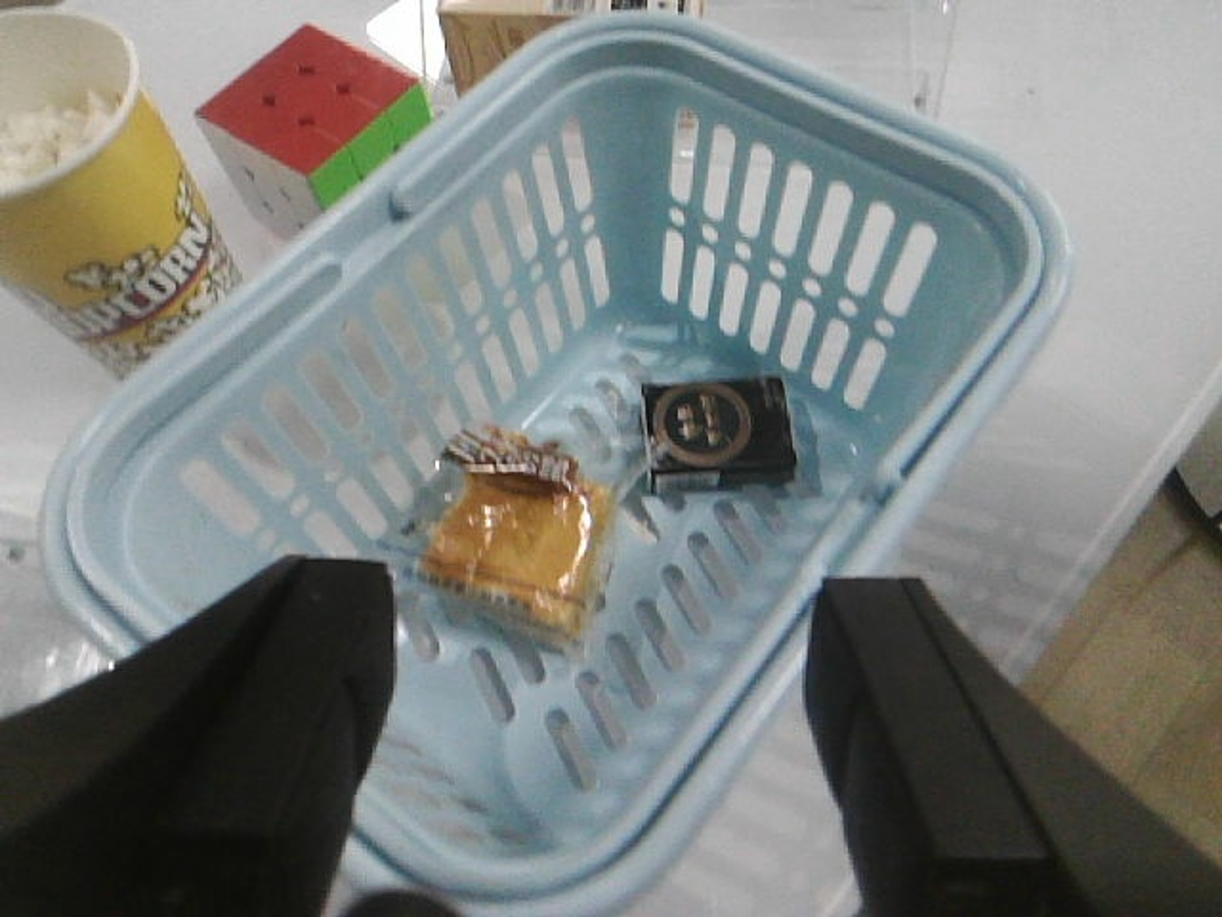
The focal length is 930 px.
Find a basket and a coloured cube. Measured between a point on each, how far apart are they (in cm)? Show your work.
Basket: at (655, 201), depth: about 45.4 cm
Coloured cube: at (319, 109), depth: about 50.0 cm
Offset across the image: about 18.6 cm
Depth offset = 50.0 - 45.4 = 4.6 cm
Straight-line distance = sqrt(offset across the image^2 + depth offset^2) = sqrt(18.6^2 + 4.6^2) = 19.2 cm
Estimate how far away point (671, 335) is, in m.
0.521
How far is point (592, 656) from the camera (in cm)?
43.7
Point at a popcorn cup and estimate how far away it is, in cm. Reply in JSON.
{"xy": [111, 247], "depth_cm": 42.0}
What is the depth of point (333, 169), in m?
0.488
